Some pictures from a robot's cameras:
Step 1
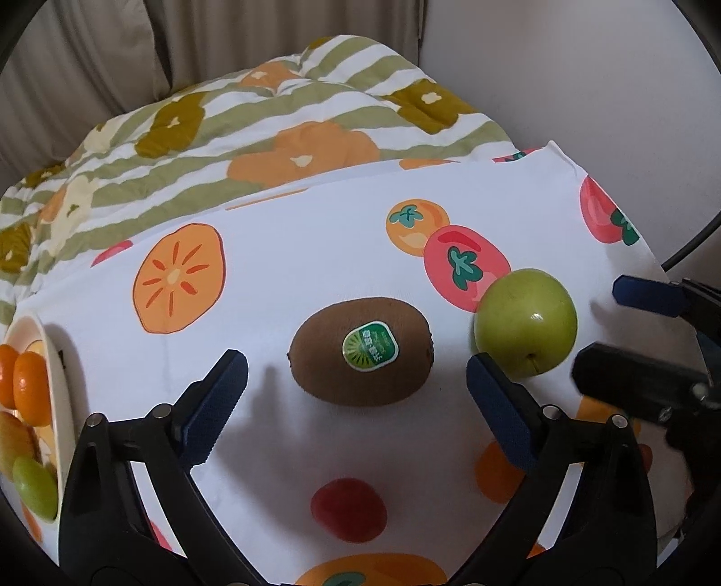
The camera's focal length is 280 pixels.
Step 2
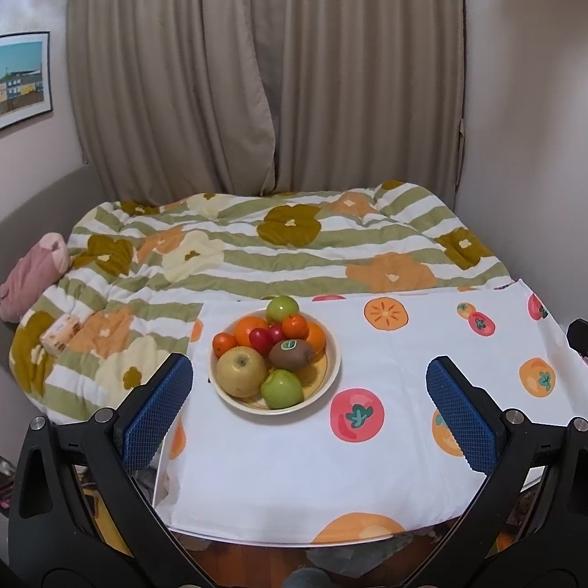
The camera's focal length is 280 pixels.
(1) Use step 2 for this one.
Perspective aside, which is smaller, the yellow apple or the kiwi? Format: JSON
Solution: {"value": "kiwi"}
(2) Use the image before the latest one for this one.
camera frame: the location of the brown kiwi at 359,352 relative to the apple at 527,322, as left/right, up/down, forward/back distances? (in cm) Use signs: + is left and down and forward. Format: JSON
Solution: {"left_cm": 7.2, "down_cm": 0.9, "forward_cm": 0.1}
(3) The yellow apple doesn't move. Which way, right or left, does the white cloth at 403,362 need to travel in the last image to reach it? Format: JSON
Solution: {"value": "left"}
